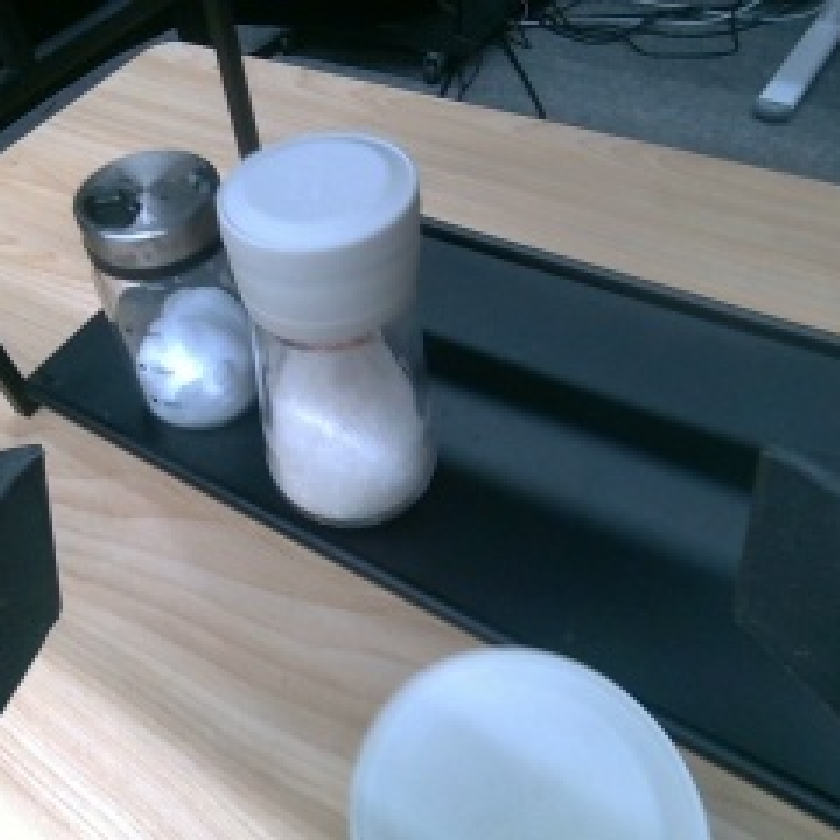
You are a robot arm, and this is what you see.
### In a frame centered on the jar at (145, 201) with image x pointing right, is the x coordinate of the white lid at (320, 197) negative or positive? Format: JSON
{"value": "positive"}

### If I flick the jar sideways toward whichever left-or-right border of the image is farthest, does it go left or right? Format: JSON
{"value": "right"}

